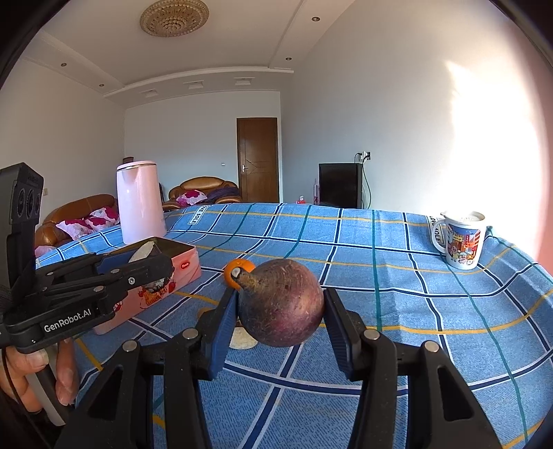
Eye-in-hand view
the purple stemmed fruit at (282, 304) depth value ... 9.4 cm.
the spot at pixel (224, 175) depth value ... 420.7 cm.
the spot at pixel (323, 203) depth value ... 221.3 cm.
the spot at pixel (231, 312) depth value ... 9.6 cm.
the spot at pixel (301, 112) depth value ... 292.9 cm.
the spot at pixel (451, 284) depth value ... 24.4 cm.
